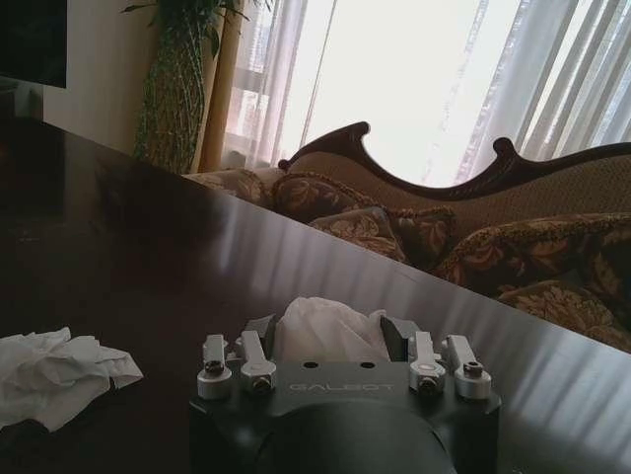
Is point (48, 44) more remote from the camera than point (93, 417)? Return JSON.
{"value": true}

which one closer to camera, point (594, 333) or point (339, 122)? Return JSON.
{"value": "point (594, 333)"}

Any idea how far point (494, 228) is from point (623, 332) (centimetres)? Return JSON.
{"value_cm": 44}

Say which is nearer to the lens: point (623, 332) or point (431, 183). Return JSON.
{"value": "point (623, 332)"}

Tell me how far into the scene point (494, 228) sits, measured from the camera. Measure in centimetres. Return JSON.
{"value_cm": 126}

